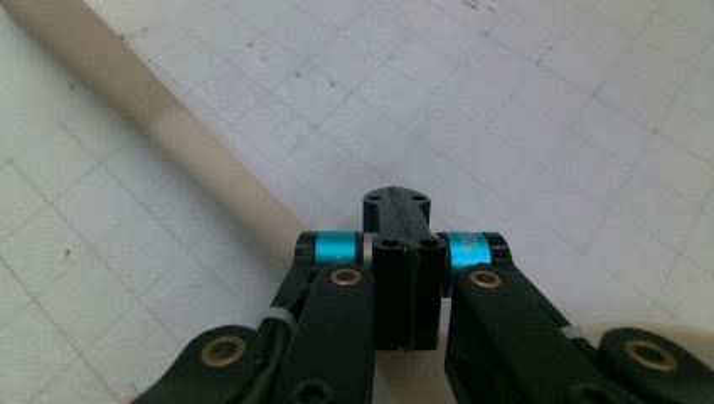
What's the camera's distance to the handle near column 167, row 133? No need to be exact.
about 127 mm
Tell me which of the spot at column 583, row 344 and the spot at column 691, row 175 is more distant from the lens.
the spot at column 691, row 175
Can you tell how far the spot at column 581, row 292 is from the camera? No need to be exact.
about 110 mm
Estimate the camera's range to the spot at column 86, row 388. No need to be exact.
about 99 mm
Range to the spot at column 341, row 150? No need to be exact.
about 128 mm
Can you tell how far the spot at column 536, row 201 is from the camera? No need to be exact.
about 121 mm
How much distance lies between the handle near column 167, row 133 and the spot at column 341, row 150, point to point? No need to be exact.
about 61 mm
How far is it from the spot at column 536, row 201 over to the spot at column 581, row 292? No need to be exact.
about 31 mm
